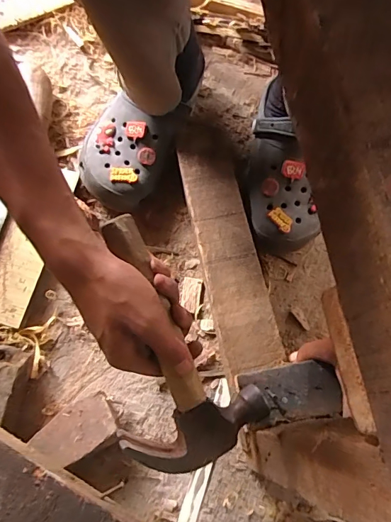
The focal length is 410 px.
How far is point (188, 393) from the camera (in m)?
0.321
